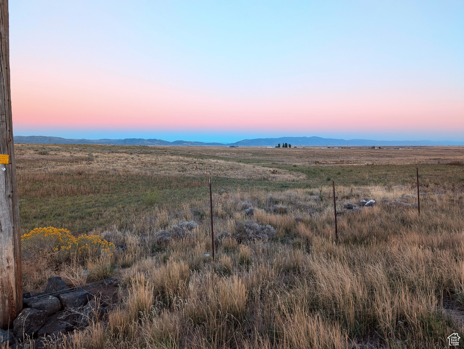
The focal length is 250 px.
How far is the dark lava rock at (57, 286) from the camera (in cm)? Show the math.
Opposite edges: (44, 291), (66, 285)
Physical size: about 37.3 cm
Apparent size = sqrt((66 - 44)^2 + (291 - 285)^2) = 23 px
Depth = focal length * physical size / apparent size = 250 * 37.3 / 23 = 405.4 cm
